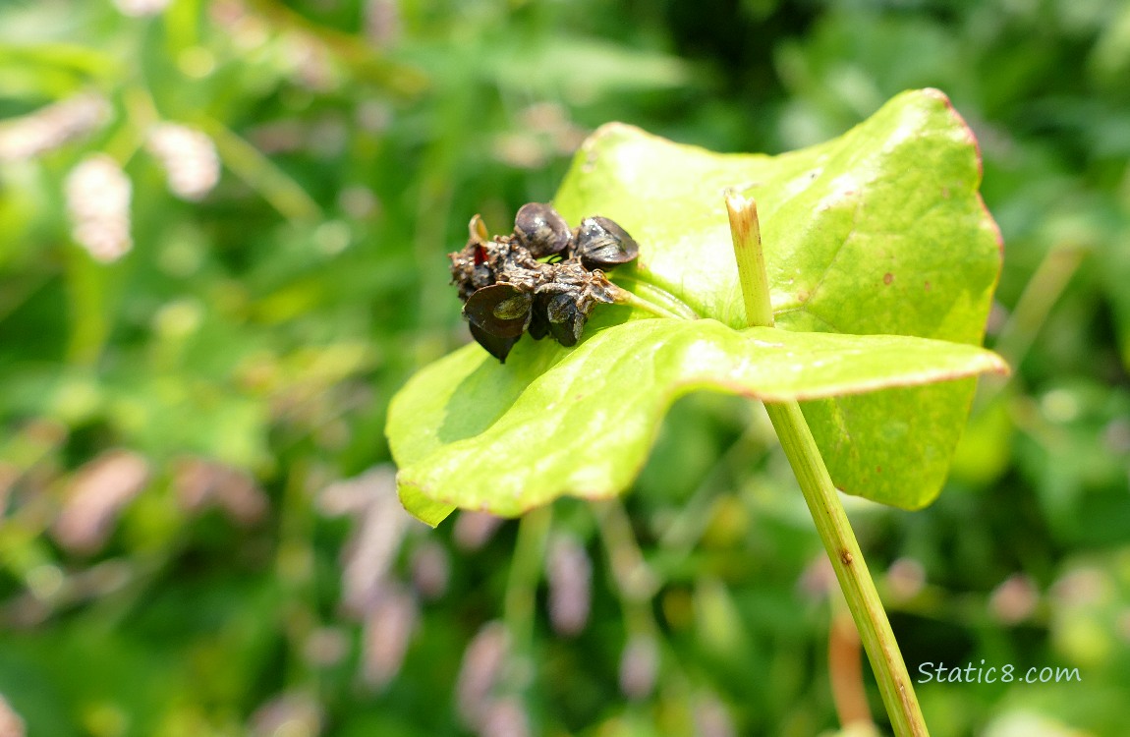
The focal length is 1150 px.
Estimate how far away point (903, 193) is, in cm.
8.9
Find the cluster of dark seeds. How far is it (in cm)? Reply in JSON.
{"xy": [537, 277], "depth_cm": 8.4}
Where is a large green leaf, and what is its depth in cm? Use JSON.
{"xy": [826, 280], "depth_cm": 8.7}
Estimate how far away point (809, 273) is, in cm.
8.7
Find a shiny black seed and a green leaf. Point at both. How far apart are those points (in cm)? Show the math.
Shiny black seed: at (499, 310), depth: about 8.4 cm
Green leaf: at (615, 405), depth: about 7.3 cm
Difference across the image: about 1.0 cm
Depth difference = 8.4 - 7.3 = 1.1 cm
Straight-line distance = sqrt(difference across the image^2 + depth difference^2) = sqrt(1.0^2 + 1.1^2) = 1.5 cm
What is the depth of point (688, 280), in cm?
8.7
